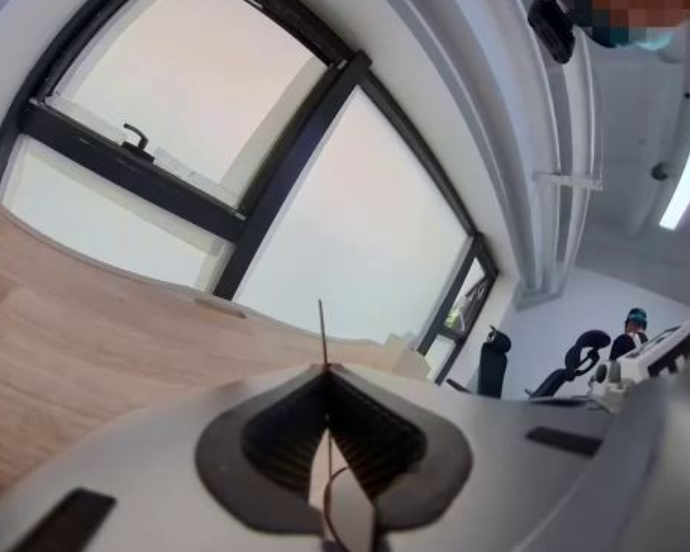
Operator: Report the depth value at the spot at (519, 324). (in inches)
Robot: 120.2 in
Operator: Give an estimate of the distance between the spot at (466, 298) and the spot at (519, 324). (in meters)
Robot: 1.429 m
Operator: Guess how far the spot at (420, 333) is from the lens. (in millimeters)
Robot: 1822 mm
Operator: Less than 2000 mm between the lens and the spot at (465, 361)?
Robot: no
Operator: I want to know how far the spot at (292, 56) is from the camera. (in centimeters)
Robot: 60.9 cm
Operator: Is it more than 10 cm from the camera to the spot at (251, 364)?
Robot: yes
